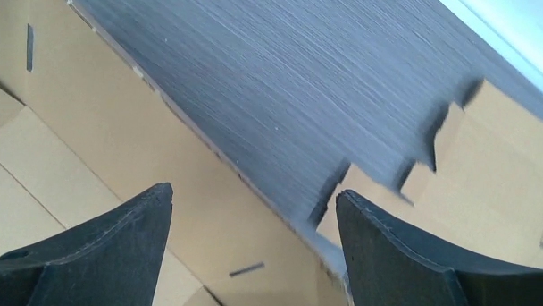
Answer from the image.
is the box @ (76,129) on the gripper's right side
no
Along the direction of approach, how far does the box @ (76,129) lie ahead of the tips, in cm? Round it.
Something like 15 cm.
